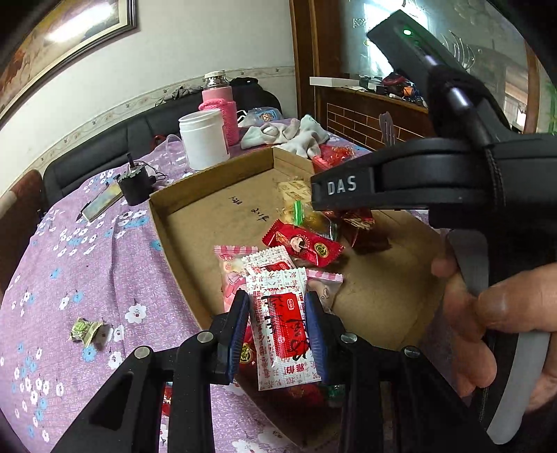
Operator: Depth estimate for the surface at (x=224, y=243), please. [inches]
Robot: 8.8 in
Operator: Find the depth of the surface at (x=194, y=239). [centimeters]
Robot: 23.3 cm
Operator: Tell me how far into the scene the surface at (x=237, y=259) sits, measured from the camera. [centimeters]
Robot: 17.9 cm
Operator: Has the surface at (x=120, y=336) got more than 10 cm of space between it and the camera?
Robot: yes
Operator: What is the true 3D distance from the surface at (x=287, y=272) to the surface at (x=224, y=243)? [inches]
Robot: 4.3 in
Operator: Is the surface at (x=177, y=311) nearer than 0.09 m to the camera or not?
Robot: no
